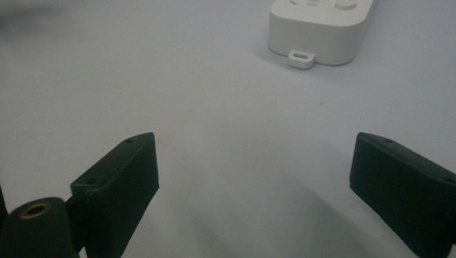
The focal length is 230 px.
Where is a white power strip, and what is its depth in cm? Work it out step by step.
Position in the image: (317, 27)
Endpoints: (269, 34), (362, 34)
Size in pixels = 362 - 269 = 93 px
Physical size ≈ 6.4 cm
Depth = focal length × physical size / size in pixels = 230 × 6.4 / 93 = 15.8 cm
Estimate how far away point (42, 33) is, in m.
0.26
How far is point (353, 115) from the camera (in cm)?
14.3
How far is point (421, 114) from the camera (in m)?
0.14
